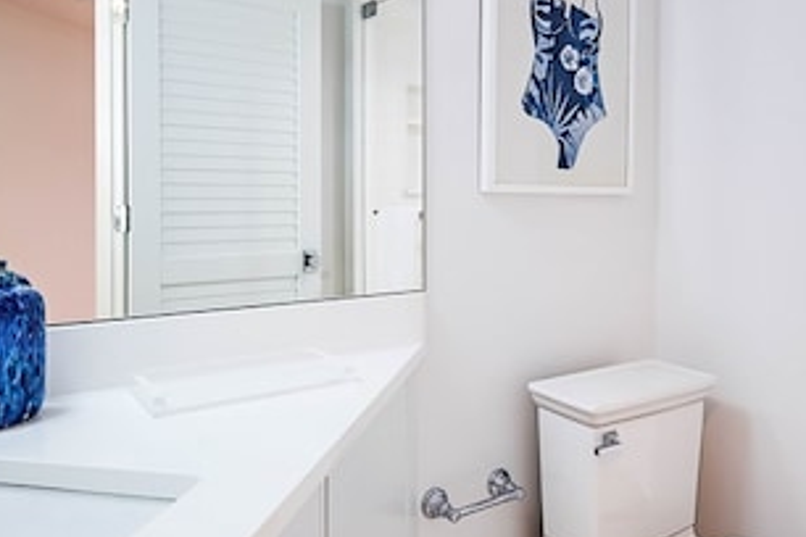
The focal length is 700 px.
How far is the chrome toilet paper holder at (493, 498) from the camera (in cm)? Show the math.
Opposite edges: (420, 513), (519, 484)
Real span ≈ 22.0 cm
Span in pixels = √((519 - 420)² + (513 - 484)²) = 103 px
Depth = focal length × real span / span in pixels = 700 × 22.0 / 103 = 149.5 cm
